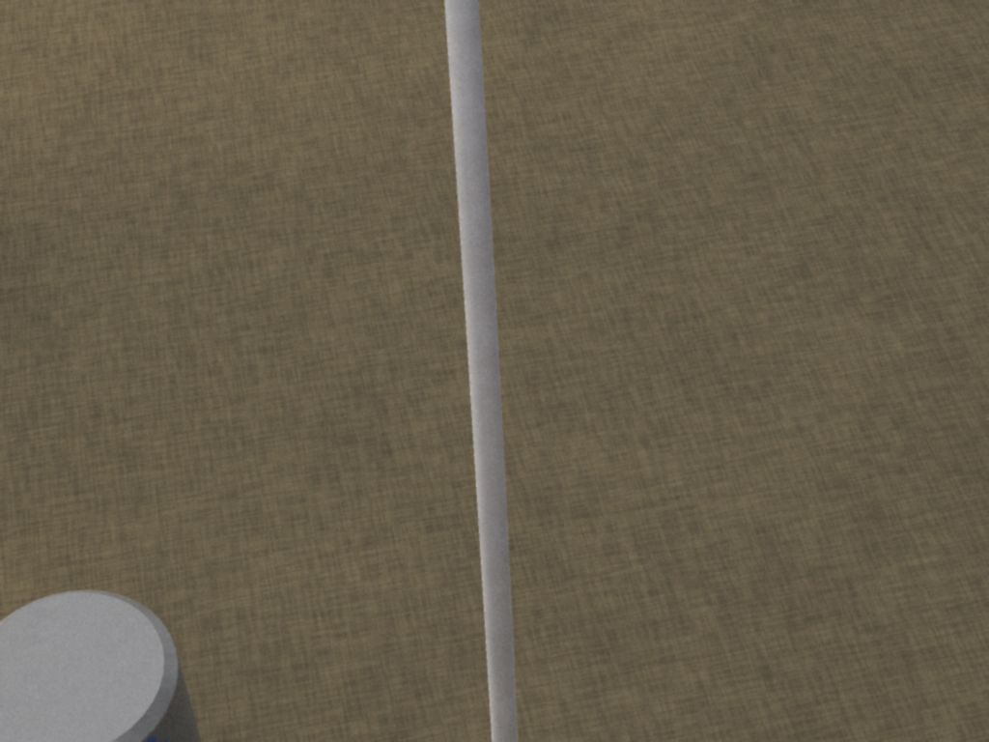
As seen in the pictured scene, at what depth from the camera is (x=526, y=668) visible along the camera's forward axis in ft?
2.523

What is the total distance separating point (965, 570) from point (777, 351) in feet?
0.468

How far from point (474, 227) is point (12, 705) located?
0.999ft

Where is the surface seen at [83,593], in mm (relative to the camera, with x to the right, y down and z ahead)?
(-145, 78, 665)

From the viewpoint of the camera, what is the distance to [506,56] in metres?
1.030

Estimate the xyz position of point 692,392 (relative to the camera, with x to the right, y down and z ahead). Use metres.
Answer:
(0.090, 0.010, 0.865)

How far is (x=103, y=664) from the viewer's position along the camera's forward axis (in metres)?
0.646

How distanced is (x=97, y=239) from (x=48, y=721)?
36.5 cm

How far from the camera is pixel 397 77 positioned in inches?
40.17

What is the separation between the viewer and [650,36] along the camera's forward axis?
1.038m

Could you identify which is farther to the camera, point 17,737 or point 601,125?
point 601,125

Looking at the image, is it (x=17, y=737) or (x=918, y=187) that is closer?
(x=17, y=737)

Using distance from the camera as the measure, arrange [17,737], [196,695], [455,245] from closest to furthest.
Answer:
[17,737]
[196,695]
[455,245]

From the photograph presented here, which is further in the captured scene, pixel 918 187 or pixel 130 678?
pixel 918 187

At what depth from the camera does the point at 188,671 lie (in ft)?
2.534

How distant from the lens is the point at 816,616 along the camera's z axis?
0.782 m

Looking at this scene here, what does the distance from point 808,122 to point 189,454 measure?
371 millimetres

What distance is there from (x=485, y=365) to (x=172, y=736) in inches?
10.58

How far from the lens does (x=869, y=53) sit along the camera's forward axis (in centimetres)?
102.3

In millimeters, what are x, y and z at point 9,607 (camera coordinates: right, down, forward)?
(-204, 99, 796)

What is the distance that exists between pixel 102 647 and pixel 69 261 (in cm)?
32.9

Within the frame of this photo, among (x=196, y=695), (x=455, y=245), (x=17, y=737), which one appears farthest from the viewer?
(x=455, y=245)

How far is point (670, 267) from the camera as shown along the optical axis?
91.9cm
